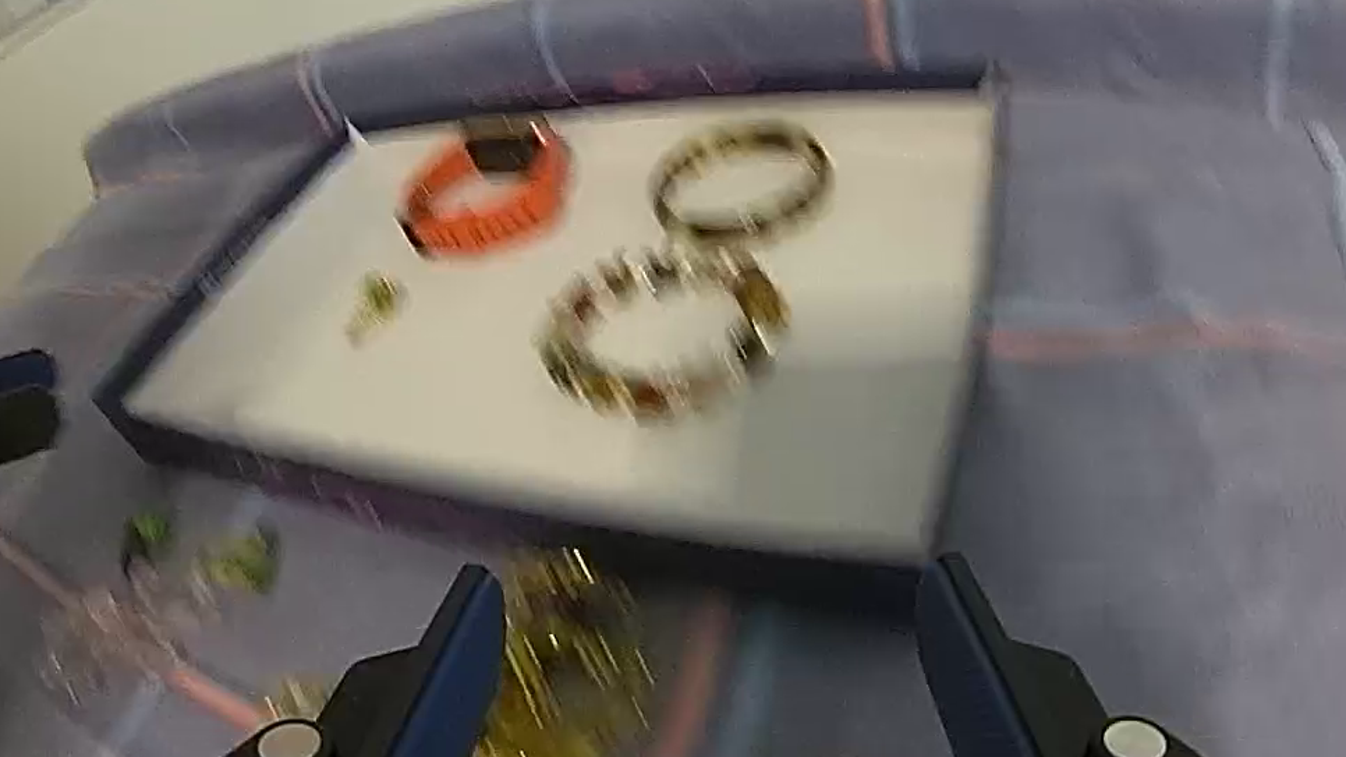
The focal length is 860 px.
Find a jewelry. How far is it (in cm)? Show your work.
Position in the image: (683, 266)
Edges: (562, 390), (761, 269)
Span in the image = √((761 - 562)² + (390 - 269)²) = 233 px
Actual span ≈ 6.8 cm
Depth = focal length · actual span / span in the image = 860 · 6.8 / 233 = 25.1 cm
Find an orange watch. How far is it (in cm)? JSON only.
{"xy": [520, 154], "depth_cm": 33.1}
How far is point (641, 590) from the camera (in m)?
0.190
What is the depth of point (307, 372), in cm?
28.7
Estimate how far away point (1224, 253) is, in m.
0.214
